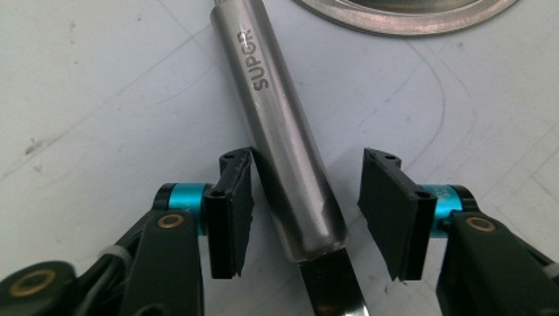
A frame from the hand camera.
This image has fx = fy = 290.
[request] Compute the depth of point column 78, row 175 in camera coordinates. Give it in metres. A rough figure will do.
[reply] 0.11 metres
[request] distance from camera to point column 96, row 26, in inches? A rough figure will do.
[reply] 5 inches
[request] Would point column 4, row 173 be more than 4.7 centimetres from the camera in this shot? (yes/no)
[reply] yes
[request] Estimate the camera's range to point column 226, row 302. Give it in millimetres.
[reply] 102 millimetres
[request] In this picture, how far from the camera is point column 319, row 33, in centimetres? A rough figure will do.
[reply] 12 centimetres
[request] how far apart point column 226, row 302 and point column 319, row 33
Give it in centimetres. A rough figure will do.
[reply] 11 centimetres
